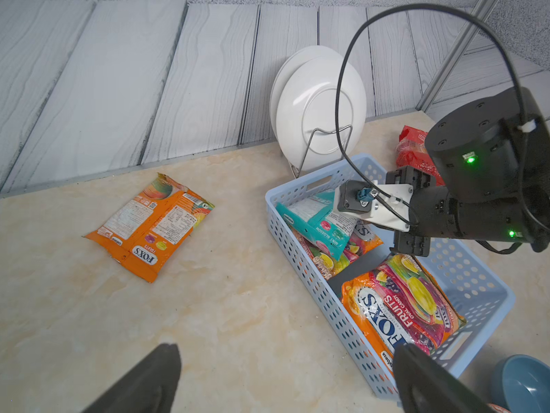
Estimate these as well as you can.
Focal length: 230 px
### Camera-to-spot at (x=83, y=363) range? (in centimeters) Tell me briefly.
29 centimetres, roughly.

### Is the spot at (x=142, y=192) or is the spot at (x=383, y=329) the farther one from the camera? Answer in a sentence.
The spot at (x=142, y=192) is further away.

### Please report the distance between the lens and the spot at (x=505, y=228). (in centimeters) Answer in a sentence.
It's about 19 centimetres away.

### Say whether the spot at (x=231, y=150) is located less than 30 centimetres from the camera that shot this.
nope

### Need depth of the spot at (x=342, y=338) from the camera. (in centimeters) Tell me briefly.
33 centimetres from the camera.

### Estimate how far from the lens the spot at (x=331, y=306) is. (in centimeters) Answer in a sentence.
It's roughly 32 centimetres from the lens.

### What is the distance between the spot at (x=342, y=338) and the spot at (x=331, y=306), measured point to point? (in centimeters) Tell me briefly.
Around 5 centimetres, point to point.

